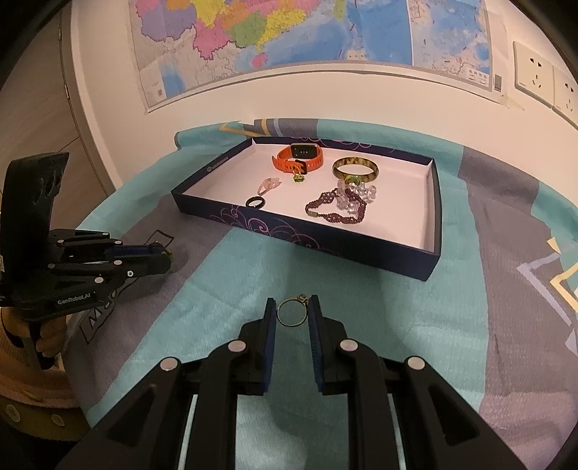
Q: From this vantage point, how far off is the point at (339, 84)? In mm, please.
A: 291
Q: Would you say the point at (348, 80) sits under 100mm away from the camera? True or false?
A: False.
Q: am i right that the point at (122, 149) is further from camera than the point at (200, 306)
True or false?
A: True.
Q: Tell which is farther away: the point at (105, 219) or the point at (430, 312).
A: point at (105, 219)
Q: Along the viewing direction, how far away is the point at (427, 134)? In mm, please.
A: 273
Q: How far off is the point at (105, 219) from the point at (348, 80)? In mm, please.
A: 500
Q: Estimate how far the point at (427, 134) lies from the point at (430, 312) in the physical scene. In mm, please.
A: 298
